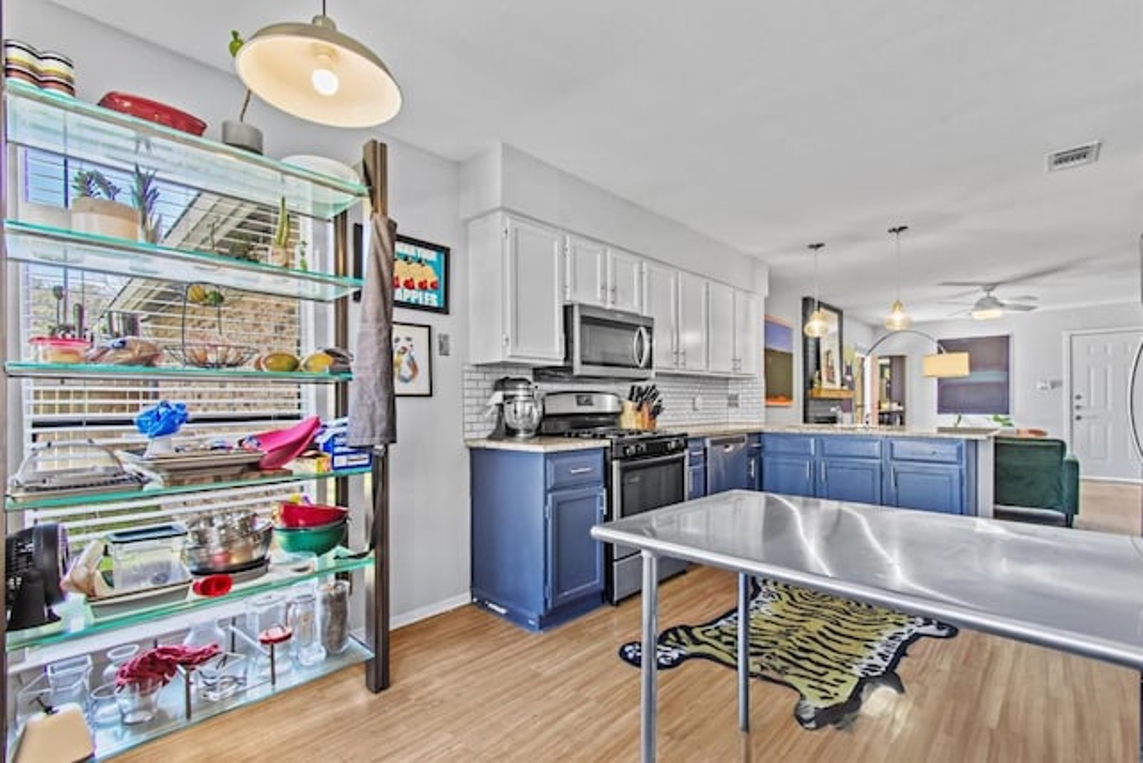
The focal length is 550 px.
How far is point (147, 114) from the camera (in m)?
1.764
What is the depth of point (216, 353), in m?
1.973
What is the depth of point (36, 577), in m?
1.528
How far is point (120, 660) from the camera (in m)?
1.945
